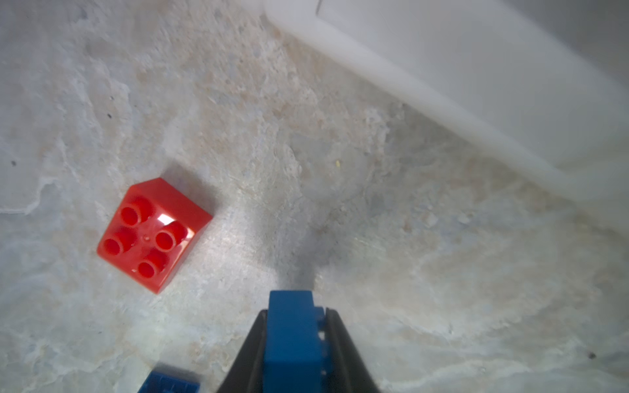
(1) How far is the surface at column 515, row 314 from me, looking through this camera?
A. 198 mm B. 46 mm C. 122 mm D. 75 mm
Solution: C
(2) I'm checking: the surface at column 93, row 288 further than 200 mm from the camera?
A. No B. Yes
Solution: A
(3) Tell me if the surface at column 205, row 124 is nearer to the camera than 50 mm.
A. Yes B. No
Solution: B
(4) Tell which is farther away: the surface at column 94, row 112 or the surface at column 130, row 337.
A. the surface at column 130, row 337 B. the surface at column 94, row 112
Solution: A
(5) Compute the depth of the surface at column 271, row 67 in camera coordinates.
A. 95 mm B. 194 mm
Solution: A
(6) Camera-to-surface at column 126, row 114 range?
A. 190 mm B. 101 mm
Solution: B
